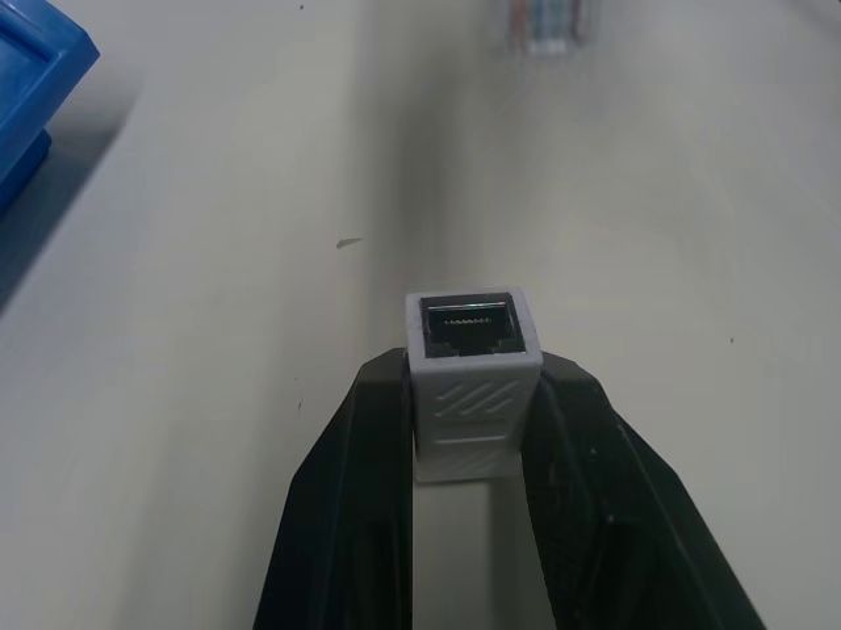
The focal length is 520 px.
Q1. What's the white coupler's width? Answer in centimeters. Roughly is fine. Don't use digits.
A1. two centimetres

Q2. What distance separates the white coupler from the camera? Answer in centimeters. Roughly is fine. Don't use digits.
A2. eight centimetres

